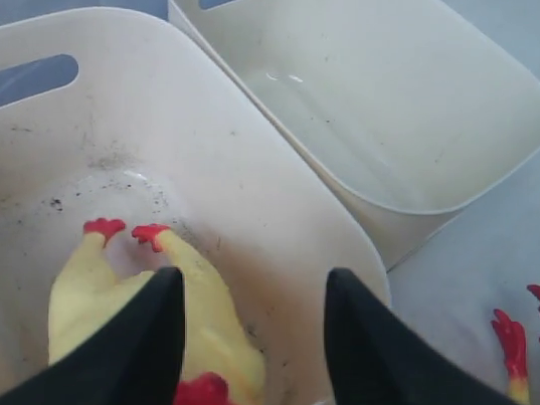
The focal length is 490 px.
The surface at x=519, y=155 sits 31.3 centimetres from the camera.
The surface at x=291, y=100 sits 48.6 centimetres from the camera.
The surface at x=174, y=293 sits 10.4 centimetres from the camera.
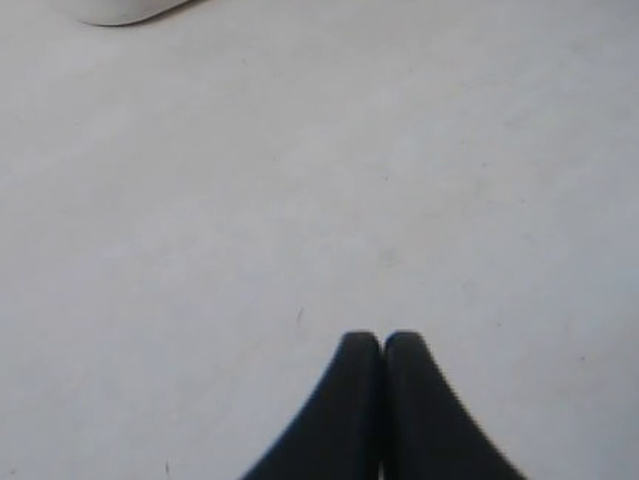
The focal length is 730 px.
The surface at x=481, y=209 sits 36.5 centimetres from the camera.
The surface at x=287, y=457 sits 8.1 centimetres from the camera.
The surface at x=224, y=402 sits 32.4 centimetres from the camera.
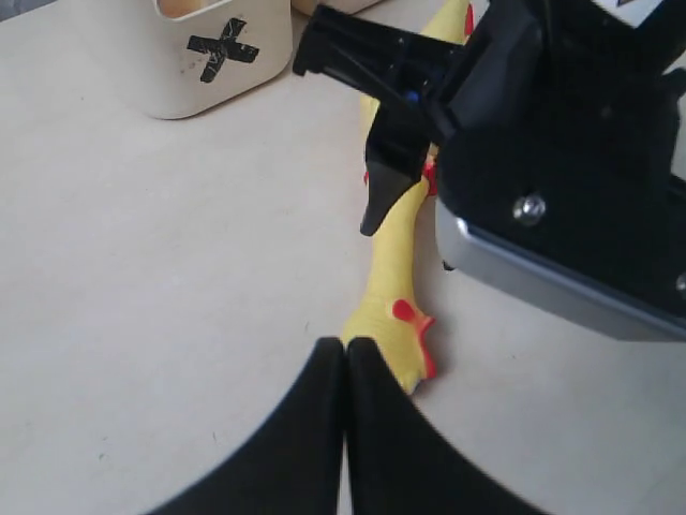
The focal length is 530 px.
The surface at x=409, y=309 sits 30.3 centimetres from the camera.
The surface at x=652, y=264 sits 10.9 centimetres from the camera.
The surface at x=566, y=431 sits 29.8 centimetres from the camera.
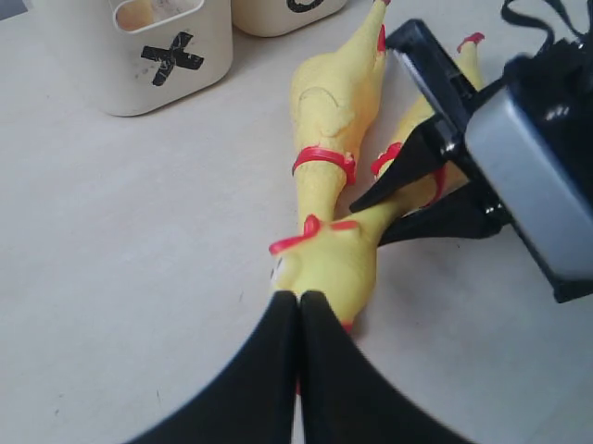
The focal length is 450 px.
The surface at x=431, y=310 sits 33.5 centimetres from the camera.
The surface at x=146, y=411 sits 29.3 centimetres from the camera.
The surface at x=359, y=122 sits 36.3 centimetres from the camera.
